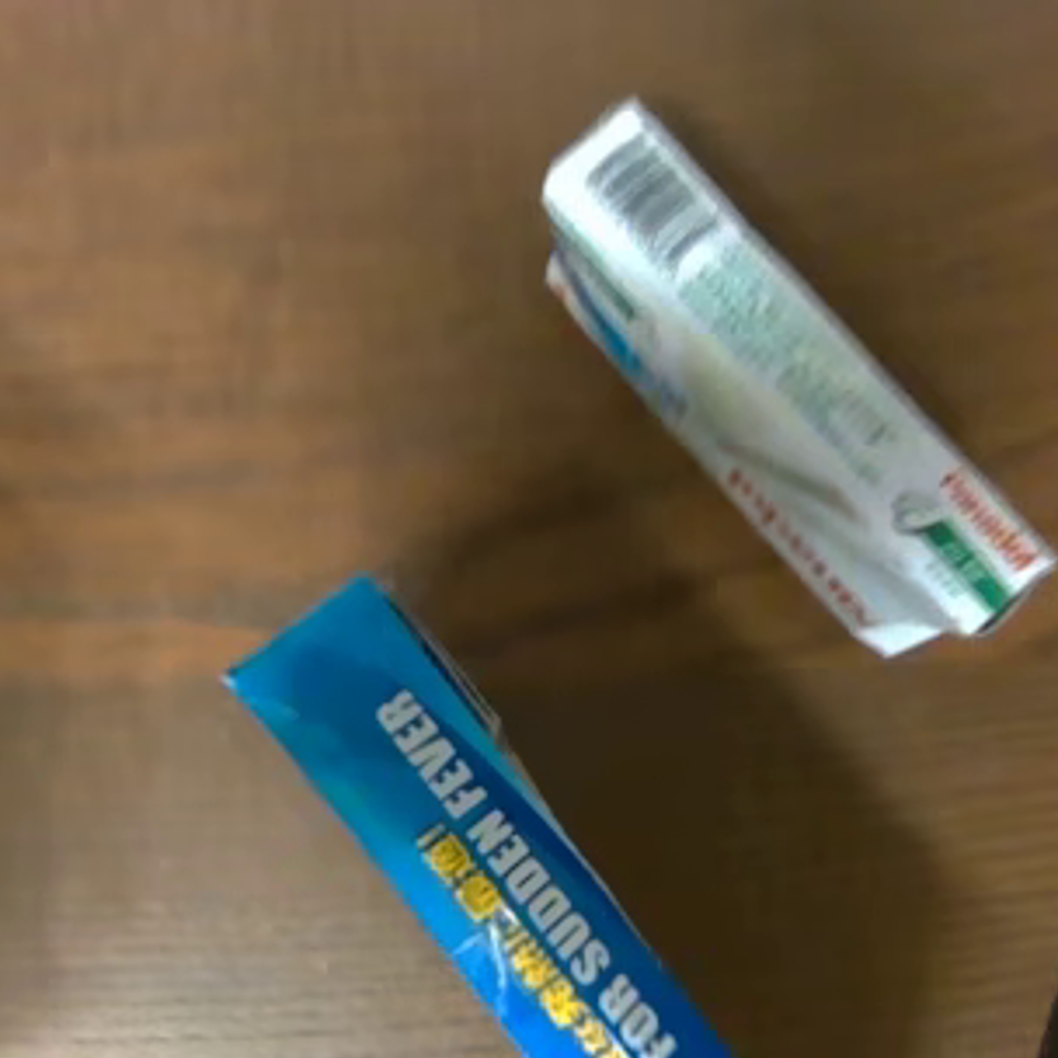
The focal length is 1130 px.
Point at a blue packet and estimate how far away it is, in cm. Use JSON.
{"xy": [349, 683], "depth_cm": 15.3}
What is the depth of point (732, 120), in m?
0.273
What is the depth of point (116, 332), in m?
0.269
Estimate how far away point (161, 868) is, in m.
0.251
